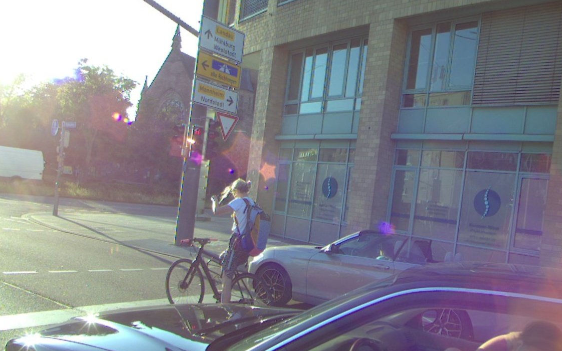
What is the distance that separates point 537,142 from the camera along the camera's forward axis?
38.9ft

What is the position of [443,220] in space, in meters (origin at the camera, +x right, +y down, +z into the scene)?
(4.49, 1.19, 13.39)

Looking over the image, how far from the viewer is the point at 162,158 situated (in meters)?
55.6

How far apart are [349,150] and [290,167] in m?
2.90

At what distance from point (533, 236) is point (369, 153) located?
16.3 feet

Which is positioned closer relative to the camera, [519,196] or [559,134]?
[559,134]

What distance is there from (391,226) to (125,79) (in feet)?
201

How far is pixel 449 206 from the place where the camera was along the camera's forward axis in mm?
13351

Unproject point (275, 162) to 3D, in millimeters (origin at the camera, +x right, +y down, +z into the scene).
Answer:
(-185, -477, 18874)

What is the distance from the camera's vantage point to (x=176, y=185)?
70320 mm

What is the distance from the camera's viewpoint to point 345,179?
16.1m

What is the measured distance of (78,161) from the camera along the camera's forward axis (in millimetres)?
65328

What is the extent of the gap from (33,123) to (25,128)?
11.5m

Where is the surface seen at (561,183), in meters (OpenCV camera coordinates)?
(6.29, 0.18, 10.82)

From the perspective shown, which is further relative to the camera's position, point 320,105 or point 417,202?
point 320,105

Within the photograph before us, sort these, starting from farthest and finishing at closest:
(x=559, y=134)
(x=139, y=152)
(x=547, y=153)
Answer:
(x=139, y=152) → (x=547, y=153) → (x=559, y=134)

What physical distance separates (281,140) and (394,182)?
536 cm

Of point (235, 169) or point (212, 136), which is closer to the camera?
point (212, 136)

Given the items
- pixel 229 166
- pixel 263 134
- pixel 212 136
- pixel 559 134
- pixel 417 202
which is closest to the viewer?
pixel 559 134

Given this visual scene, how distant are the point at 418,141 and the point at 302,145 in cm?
491

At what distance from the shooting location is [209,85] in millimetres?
13651

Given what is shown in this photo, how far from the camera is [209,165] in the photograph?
23640mm

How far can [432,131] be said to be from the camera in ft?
45.7
